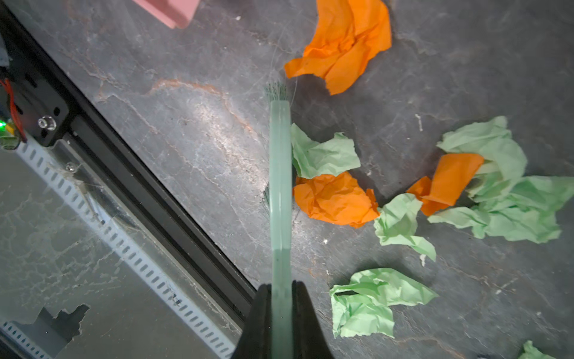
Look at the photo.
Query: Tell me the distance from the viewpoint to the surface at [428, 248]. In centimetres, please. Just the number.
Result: 19.1
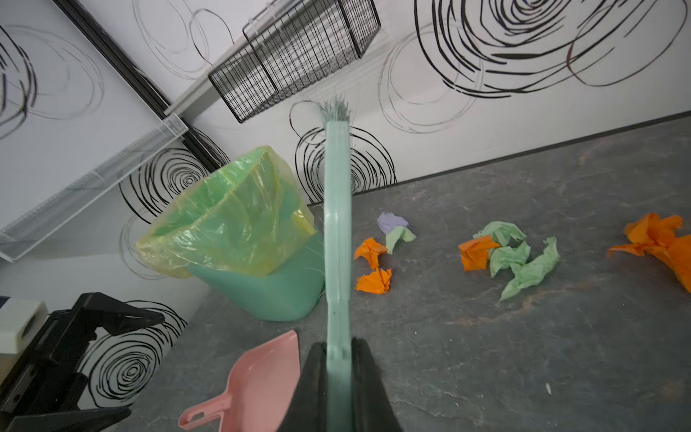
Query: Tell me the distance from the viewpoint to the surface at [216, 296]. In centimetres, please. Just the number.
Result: 69.0
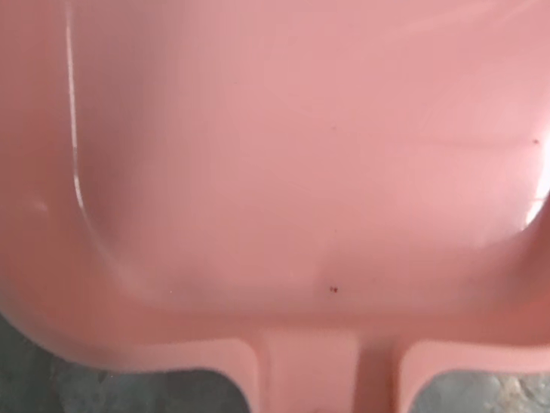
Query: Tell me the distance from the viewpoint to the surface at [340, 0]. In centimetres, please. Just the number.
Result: 11.9
